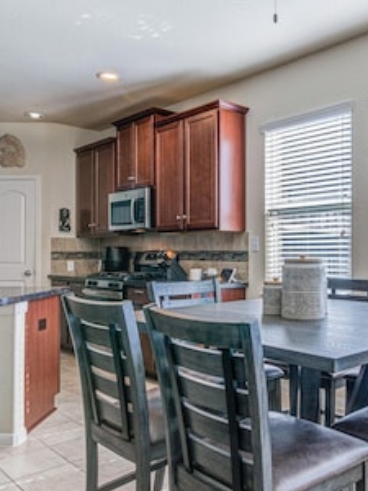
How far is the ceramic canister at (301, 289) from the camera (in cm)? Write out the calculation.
Opposite edges: (303, 257), (304, 320)
Physical size: about 23.7 cm
Size in the image = sqrt((304 - 303)^2 + (320 - 257)^2) = 63 px
Focal length: about 490 px
Depth = focal length * physical size / size in the image = 490 * 23.7 / 63 = 184.3 cm
